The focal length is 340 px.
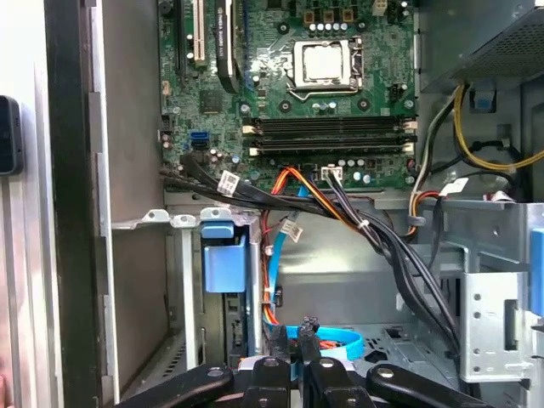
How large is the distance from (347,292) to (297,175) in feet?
0.46

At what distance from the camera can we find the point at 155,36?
32.0 cm

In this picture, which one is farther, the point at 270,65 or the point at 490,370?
the point at 270,65

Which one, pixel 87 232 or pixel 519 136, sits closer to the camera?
pixel 87 232

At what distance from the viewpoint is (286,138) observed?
0.32m

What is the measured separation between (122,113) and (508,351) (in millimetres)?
290

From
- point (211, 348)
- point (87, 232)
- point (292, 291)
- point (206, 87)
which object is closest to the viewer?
point (87, 232)

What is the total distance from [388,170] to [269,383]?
0.27 meters

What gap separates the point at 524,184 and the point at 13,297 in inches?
20.71

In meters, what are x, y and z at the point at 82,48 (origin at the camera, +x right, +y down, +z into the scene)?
(-0.096, -0.081, 0.168)

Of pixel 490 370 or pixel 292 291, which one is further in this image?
pixel 292 291

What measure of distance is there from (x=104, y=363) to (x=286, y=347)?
10.7 centimetres

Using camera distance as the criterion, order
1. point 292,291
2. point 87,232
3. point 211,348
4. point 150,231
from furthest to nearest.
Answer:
point 292,291
point 150,231
point 211,348
point 87,232

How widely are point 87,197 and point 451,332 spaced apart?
23.3 cm

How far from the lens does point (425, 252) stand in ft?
0.91

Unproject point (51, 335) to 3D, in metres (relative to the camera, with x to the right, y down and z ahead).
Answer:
(-0.235, 0.136, 0.354)

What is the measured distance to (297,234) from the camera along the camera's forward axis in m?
0.28

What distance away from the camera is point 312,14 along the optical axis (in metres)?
0.32

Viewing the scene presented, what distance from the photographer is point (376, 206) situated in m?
0.33

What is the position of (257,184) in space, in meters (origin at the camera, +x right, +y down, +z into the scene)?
(-0.014, -0.022, 0.324)

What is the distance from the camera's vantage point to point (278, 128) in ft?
1.03

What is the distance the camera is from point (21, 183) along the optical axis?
34.7 cm

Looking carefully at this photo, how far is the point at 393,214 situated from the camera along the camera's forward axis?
33.4 cm
